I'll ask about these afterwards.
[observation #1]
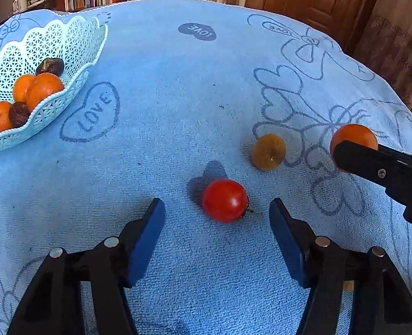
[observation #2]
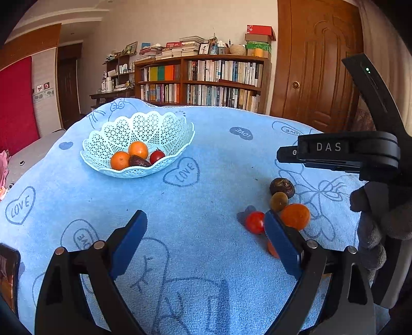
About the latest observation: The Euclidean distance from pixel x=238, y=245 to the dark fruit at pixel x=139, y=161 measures 18.5 cm.
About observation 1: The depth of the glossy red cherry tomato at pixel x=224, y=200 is 11.4 cm.
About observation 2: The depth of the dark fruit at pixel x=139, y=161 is 23.3 cm.
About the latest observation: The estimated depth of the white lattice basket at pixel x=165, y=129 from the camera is 34.3 cm.
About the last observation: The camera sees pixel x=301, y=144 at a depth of 10.8 cm.
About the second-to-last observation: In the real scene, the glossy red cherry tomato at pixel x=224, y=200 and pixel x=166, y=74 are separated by 16.0 cm, point to point.
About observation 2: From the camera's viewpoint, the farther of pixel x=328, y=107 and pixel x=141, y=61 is pixel x=141, y=61.
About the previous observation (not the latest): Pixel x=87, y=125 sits 15.4 cm from the camera.
